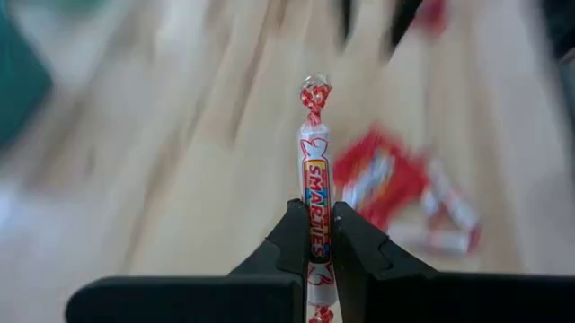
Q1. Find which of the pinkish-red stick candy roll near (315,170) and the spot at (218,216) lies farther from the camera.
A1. The spot at (218,216).

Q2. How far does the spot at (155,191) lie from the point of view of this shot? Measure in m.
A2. Approx. 0.254 metres.

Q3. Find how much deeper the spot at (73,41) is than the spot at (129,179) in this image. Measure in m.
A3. Approx. 0.074 metres.

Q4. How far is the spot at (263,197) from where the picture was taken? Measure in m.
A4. Approx. 0.253 metres.

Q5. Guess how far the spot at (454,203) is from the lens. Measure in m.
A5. Approx. 0.244 metres.

